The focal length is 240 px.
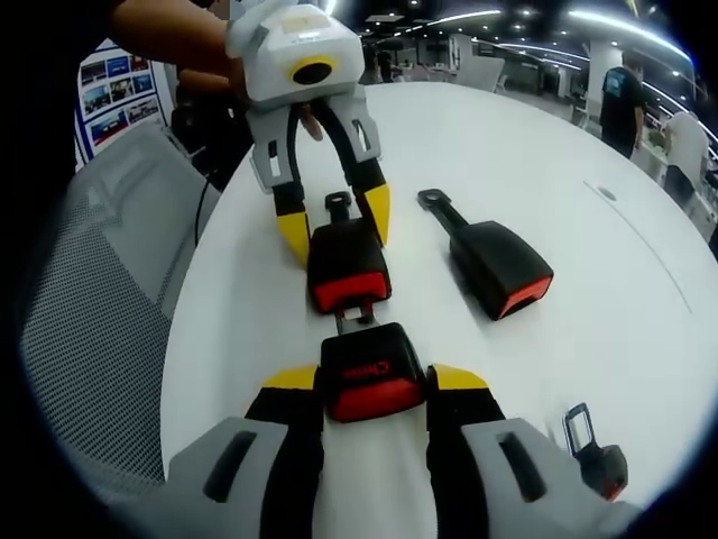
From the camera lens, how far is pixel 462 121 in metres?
0.453

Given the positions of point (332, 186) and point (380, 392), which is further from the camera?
point (332, 186)

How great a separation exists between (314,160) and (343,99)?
0.223 metres

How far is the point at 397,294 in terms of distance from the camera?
0.529 feet

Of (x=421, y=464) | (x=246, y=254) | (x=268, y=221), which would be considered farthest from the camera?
(x=268, y=221)

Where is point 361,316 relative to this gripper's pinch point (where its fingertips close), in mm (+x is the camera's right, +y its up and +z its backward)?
(-6, 31, -19)

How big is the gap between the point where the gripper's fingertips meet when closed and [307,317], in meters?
0.060

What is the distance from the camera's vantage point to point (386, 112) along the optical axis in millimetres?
558

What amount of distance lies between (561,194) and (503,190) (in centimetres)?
10.0

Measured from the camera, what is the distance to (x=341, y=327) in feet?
0.476

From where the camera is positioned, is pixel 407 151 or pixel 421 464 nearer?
pixel 421 464

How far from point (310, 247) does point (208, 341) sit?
0.112 metres

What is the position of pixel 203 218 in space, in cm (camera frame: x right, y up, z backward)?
(-24.7, 7.3, -29.6)

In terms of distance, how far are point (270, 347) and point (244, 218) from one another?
0.184m

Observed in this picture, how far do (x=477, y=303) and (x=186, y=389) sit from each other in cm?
22.0

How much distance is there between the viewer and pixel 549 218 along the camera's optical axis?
0.197 metres

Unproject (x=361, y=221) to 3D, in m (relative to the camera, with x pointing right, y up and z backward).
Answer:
(-0.003, 0.034, -0.182)

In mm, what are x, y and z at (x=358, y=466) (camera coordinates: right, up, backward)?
(-4, -103, -89)

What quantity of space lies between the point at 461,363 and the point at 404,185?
0.202m

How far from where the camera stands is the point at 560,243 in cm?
17.2

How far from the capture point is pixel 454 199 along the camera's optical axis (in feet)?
0.758

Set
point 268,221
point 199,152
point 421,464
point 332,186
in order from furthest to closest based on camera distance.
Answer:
point 199,152
point 332,186
point 268,221
point 421,464

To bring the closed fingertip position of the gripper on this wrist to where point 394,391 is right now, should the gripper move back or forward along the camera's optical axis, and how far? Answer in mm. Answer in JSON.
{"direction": "back", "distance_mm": 27}

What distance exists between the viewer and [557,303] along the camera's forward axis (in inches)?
5.26

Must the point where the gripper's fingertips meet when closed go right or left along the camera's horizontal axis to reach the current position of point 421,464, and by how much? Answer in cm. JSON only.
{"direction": "right", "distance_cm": 2.4}

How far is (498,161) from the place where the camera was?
295 millimetres

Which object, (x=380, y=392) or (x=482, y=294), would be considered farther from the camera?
(x=482, y=294)
